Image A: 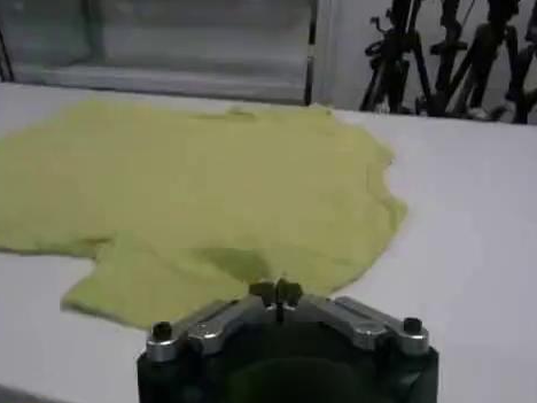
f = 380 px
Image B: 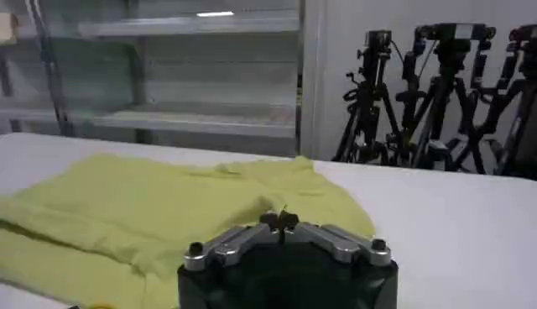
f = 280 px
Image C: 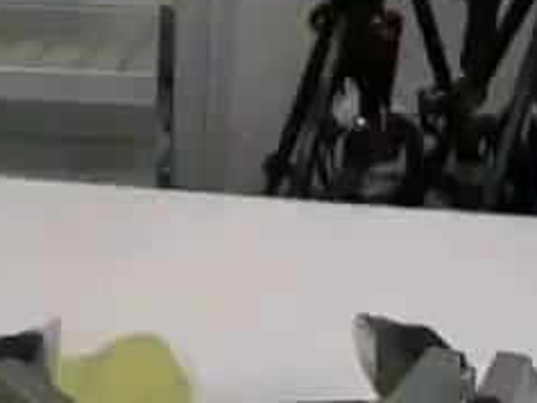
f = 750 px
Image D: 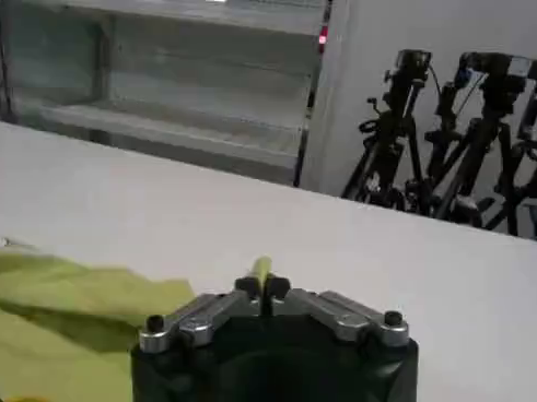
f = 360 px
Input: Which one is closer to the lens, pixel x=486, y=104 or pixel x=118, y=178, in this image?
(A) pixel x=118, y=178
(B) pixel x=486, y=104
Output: A
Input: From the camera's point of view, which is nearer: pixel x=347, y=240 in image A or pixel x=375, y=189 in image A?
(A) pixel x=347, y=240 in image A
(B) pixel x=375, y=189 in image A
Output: A
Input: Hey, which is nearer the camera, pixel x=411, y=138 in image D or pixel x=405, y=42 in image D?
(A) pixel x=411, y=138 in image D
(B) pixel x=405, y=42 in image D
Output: A
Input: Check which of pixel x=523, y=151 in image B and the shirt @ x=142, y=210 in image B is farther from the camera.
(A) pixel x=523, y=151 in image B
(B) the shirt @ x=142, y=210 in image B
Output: A
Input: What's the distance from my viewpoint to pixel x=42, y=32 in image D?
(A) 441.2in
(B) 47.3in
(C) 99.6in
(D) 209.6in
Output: B
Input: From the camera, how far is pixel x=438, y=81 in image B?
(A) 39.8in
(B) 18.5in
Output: A
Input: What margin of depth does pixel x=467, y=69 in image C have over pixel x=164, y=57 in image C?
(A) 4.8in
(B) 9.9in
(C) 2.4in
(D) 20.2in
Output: B
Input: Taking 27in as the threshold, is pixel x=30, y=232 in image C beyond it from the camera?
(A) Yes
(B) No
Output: B
